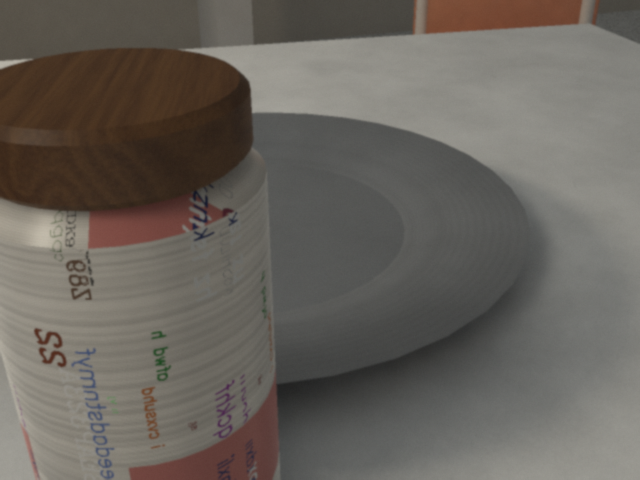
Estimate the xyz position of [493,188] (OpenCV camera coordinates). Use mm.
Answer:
(82, -24, 347)

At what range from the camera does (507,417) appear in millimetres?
231

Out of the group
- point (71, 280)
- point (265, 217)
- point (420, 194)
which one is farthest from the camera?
point (420, 194)

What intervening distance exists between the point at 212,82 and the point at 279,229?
7.56 inches

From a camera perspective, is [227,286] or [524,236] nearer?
[227,286]

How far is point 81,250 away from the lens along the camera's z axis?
126 millimetres

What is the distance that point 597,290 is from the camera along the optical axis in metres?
0.295

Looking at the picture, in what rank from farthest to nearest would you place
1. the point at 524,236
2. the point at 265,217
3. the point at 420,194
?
the point at 420,194, the point at 524,236, the point at 265,217

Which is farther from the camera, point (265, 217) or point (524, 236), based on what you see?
point (524, 236)

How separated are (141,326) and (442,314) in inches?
5.66

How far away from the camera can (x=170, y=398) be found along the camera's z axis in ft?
0.478

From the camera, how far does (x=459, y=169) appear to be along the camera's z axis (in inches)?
14.50

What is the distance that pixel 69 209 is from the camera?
0.127 metres

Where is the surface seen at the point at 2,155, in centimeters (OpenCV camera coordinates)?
(-5.3, -1.4, 12.3)

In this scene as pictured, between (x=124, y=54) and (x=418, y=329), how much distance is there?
137mm

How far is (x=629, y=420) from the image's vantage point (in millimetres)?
230

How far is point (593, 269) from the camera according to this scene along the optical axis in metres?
0.309

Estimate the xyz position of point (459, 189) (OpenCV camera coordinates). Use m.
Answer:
(0.067, -0.024, 0.351)

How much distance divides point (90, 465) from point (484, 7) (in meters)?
1.715

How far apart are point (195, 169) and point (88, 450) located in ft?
0.212

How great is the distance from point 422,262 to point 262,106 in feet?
0.769

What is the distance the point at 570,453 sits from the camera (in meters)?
0.218

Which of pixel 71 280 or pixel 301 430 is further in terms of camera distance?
pixel 301 430
